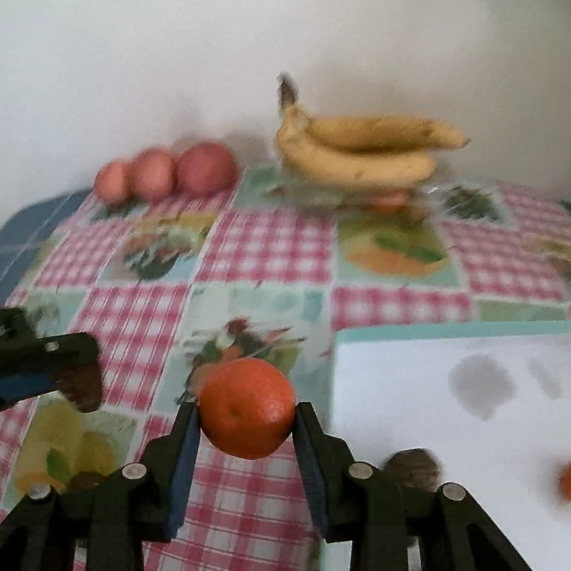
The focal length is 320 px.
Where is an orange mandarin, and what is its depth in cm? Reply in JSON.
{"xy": [247, 407], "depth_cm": 10.7}
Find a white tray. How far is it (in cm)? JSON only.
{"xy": [401, 388], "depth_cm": 19.4}
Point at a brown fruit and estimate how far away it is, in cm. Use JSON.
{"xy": [411, 469], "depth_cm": 13.7}
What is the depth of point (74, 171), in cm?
50.7
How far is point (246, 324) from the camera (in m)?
0.255
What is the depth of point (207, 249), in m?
0.317
